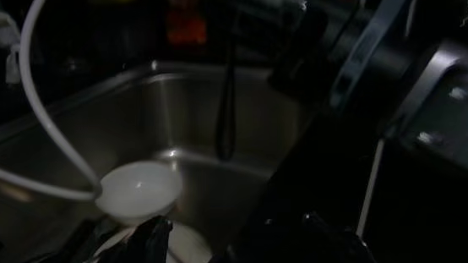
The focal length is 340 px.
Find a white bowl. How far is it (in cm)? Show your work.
Pixel: (140, 191)
Edges: (99, 208), (179, 175)
Apparent size = sqrt((179 - 99)^2 + (208 - 175)^2) = 87 px
Actual size: about 14.6 cm
Distance from the camera = focal length * actual size / apparent size = 340 * 14.6 / 87 = 57.1 cm
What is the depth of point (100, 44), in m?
0.65
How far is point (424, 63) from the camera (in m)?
0.13
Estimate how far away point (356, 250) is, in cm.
8.3
